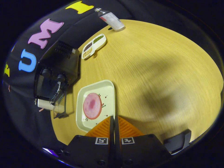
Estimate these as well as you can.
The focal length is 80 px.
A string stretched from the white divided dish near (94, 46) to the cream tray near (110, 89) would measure 263 millimeters.
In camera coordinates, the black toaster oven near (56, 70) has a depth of 221 millimeters.
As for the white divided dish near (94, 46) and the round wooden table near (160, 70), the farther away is the white divided dish.
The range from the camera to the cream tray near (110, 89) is 195 millimeters.
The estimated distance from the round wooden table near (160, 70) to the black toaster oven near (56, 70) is 318 millimeters.
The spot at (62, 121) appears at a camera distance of 325 millimeters.
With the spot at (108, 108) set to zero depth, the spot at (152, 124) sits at -64 millimeters.
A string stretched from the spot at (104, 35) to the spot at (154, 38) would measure 284 millimeters.
